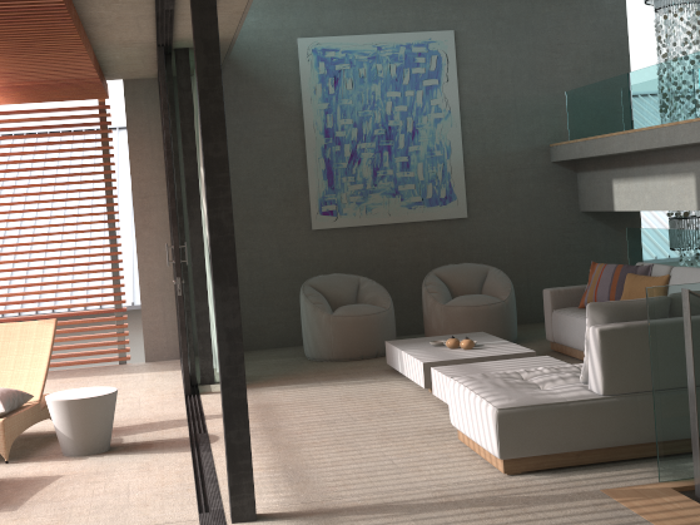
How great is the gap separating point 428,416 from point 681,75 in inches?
158

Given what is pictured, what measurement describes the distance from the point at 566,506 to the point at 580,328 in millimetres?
4185

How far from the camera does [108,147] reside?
11.5m

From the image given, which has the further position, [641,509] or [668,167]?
[668,167]

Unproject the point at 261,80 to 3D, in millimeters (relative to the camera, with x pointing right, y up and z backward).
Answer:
(-946, 1934, -11718)

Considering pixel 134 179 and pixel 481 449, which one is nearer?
pixel 481 449

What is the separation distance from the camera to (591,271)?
9930mm

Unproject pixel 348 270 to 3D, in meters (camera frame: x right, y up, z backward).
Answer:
(-0.01, -0.08, -11.96)

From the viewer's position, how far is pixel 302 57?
1175 cm

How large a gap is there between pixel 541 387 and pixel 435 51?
6.40 meters

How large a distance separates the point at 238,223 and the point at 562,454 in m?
6.40

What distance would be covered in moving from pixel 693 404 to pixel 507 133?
7.14 meters

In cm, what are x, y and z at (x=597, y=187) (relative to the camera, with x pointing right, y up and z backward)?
(264, 80, -1180)

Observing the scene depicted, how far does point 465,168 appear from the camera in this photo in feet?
39.8

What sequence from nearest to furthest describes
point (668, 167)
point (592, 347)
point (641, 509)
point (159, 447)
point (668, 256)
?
point (641, 509) → point (592, 347) → point (159, 447) → point (668, 167) → point (668, 256)

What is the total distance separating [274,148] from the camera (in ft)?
38.6

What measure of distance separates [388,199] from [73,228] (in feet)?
20.8

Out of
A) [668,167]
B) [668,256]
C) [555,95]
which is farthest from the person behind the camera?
[555,95]

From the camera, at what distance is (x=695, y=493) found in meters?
5.43

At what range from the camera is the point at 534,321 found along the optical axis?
12.3 meters

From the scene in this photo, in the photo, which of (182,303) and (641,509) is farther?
(182,303)

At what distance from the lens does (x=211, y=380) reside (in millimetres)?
9737

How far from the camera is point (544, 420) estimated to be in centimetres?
588
